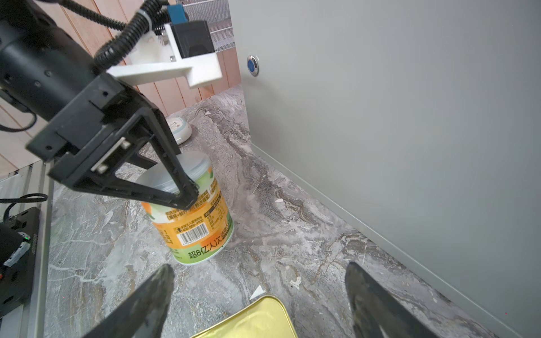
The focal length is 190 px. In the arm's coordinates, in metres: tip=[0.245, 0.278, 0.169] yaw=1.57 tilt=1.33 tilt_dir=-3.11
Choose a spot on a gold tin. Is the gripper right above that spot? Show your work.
Gold tin: at (262, 320)
Going straight down, the gripper lands at: (271, 327)
Error right in the image ≈ -0.008 m
Error up in the image ≈ 0.005 m
Image right, in the arm's axes = (cos(yaw), sin(yaw)) = (cos(1.57), sin(1.57)) = (0.001, 1.000)
Image up, in the arm's axes = (-sin(yaw), cos(yaw)) = (-1.000, 0.001)
Move = error right × image right + error up × image up = -0.008 × (0.001, 1.000) + 0.005 × (-1.000, 0.001) = (-0.005, -0.008) m
Target = tip + move = (0.245, 0.278) + (-0.005, -0.008) = (0.240, 0.270) m
Length of the move = √((-0.005)² + (-0.008)²) = 0.009 m
Lined up (within 0.02 m)? 0.009 < 0.02, so yes
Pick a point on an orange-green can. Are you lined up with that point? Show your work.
Orange-green can: at (196, 231)
Going straight down, the gripper lands at: (271, 327)
Error right in the image ≈ -0.062 m
Error up in the image ≈ 0.059 m
Image right, in the arm's axes = (cos(yaw), sin(yaw)) = (cos(1.57), sin(1.57)) = (0.001, 1.000)
Image up, in the arm's axes = (-sin(yaw), cos(yaw)) = (-1.000, 0.001)
Move = error right × image right + error up × image up = -0.062 × (0.001, 1.000) + 0.059 × (-1.000, 0.001) = (-0.059, -0.062) m
Target = tip + move = (0.245, 0.278) + (-0.059, -0.062) = (0.186, 0.216) m
Length of the move = √((-0.059)² + (-0.062)²) = 0.086 m
Lined up (within 0.02 m)? 0.086 ≥ 0.02, so no
